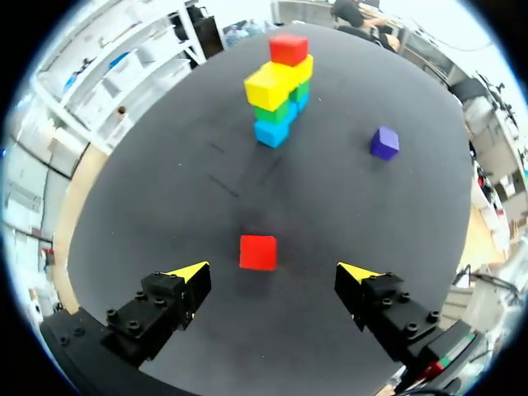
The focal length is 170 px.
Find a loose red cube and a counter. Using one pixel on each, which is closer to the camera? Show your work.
Loose red cube: at (258, 252), depth ~ 14.8 cm
Counter: at (165, 214), depth ~ 19.9 cm
Depths: 14.8 < 19.9
Answer: loose red cube
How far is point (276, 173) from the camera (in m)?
0.202
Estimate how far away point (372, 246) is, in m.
0.166
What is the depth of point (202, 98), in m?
0.263
